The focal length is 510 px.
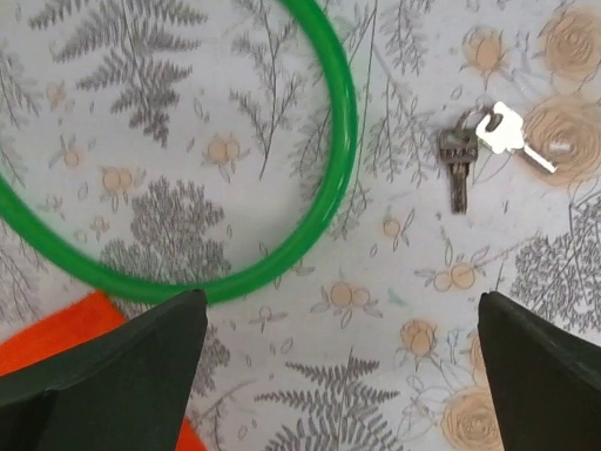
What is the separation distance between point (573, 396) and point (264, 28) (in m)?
0.209

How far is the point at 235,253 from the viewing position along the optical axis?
26.3 cm

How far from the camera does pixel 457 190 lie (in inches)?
9.11

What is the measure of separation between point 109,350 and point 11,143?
0.737 ft

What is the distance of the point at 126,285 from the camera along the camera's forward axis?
0.889ft

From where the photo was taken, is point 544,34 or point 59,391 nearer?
point 59,391

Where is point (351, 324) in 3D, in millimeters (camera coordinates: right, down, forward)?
(27, 51, 257)

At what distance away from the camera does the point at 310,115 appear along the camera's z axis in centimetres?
24.2

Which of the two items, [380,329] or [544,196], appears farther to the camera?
[380,329]

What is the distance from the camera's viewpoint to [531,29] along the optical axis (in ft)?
0.701

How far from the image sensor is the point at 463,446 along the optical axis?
0.256 meters

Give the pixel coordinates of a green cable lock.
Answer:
(345, 126)

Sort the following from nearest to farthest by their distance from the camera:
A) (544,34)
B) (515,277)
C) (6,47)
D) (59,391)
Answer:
1. (59,391)
2. (544,34)
3. (515,277)
4. (6,47)

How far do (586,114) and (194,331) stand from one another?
19.1cm

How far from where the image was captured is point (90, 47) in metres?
0.260

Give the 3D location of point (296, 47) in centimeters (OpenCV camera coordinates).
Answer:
(-0.1, -8.3, 23.8)

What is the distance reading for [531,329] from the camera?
104 mm
